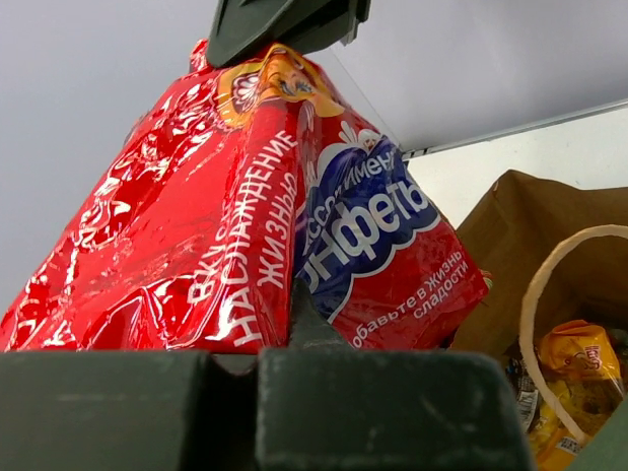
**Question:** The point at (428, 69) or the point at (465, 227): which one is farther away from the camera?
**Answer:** point at (428, 69)

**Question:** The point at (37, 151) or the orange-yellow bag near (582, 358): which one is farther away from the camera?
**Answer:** point at (37, 151)

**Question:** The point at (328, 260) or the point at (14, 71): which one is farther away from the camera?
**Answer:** point at (14, 71)

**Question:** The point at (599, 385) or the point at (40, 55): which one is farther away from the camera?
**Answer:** point at (40, 55)

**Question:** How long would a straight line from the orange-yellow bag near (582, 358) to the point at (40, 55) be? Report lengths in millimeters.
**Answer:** 596

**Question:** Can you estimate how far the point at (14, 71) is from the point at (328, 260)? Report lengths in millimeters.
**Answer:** 435

